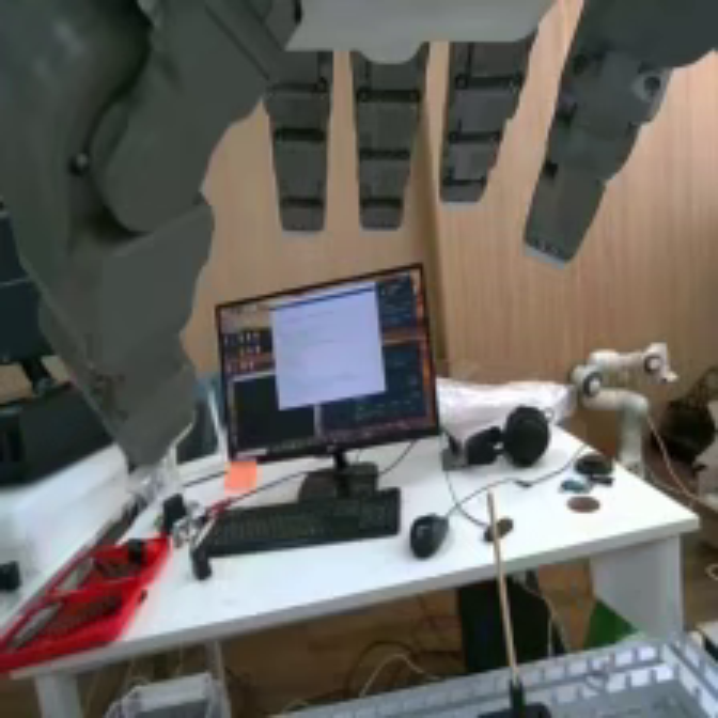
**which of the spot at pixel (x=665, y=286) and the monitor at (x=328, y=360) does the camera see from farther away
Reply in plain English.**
the spot at pixel (x=665, y=286)

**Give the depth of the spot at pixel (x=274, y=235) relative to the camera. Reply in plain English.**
Roughly 2582 mm from the viewpoint.

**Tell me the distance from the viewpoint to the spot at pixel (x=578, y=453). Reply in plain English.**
1069 mm, roughly.

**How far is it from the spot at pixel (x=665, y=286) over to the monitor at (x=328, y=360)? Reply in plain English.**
roughly 2534 mm

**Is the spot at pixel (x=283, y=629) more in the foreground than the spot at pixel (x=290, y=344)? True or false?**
false

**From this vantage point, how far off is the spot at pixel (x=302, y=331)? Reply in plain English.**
Its depth is about 1113 mm.

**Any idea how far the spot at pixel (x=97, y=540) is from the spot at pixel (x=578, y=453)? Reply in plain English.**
Looks like 1246 mm.

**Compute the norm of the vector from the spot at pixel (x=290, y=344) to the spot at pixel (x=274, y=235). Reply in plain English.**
Looks like 1589 mm.

